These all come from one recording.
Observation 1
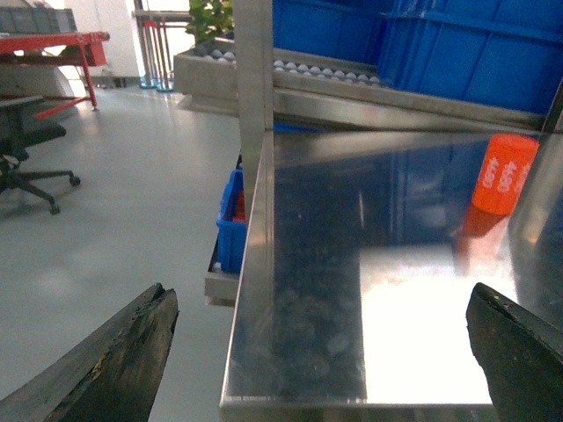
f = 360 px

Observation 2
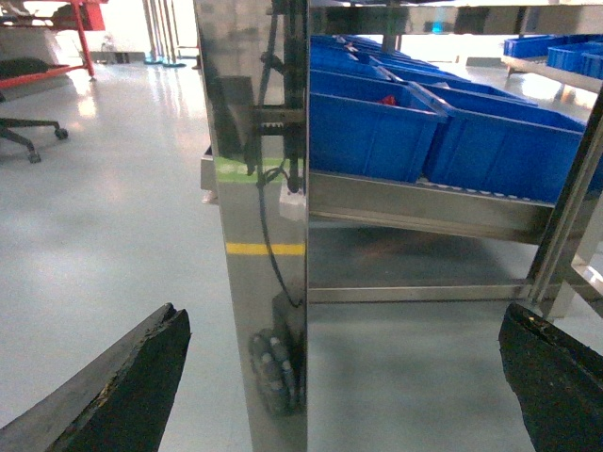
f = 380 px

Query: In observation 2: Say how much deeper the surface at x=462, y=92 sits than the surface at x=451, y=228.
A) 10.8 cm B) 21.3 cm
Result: B
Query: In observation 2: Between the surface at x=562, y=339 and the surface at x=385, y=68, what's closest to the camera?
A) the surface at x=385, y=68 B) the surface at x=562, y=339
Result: B
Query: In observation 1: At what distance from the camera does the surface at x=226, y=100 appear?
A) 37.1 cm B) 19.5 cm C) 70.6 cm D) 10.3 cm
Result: C
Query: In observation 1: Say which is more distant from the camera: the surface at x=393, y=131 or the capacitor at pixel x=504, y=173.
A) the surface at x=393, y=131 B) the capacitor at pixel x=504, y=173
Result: A
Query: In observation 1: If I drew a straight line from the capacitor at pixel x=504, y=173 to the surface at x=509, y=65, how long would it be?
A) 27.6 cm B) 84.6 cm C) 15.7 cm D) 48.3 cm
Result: D
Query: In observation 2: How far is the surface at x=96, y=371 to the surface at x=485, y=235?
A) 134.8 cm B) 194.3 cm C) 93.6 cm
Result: C
